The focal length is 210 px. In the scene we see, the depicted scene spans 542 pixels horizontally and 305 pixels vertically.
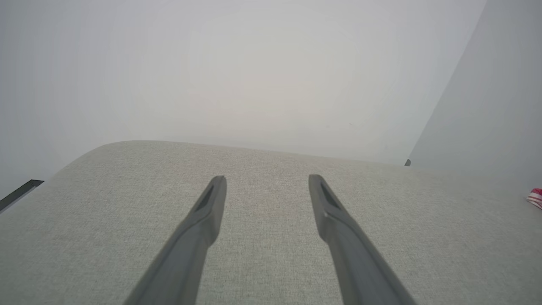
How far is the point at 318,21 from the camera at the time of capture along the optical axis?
471 mm

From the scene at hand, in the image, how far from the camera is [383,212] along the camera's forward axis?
0.917 feet

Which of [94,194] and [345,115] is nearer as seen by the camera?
[94,194]

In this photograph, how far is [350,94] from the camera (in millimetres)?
567

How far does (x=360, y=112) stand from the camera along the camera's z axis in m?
0.60

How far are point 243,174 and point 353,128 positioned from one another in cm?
42.0

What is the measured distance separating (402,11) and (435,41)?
127 mm

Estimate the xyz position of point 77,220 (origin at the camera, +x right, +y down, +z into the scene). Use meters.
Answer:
(-0.231, 0.088, 0.237)

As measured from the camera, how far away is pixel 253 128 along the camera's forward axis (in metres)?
0.60

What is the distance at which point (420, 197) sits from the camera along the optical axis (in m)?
0.31

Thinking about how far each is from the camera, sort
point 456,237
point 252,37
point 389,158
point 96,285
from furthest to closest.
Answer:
point 389,158 → point 252,37 → point 456,237 → point 96,285

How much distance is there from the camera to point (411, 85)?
56.3 cm

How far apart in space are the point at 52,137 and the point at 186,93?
442 millimetres

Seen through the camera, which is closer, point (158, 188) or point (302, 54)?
point (158, 188)

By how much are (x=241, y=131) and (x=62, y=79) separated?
48.7cm

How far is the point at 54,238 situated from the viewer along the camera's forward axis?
0.700 ft

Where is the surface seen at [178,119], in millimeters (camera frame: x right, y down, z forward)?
(-260, -76, 583)

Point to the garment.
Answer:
(536, 197)
